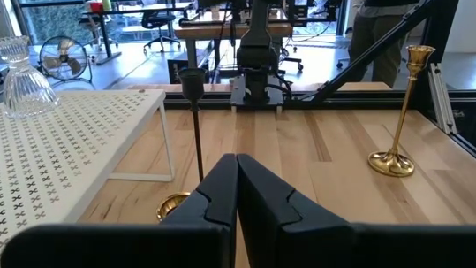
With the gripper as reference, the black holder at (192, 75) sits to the left.
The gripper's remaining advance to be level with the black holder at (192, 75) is 29.3 cm.
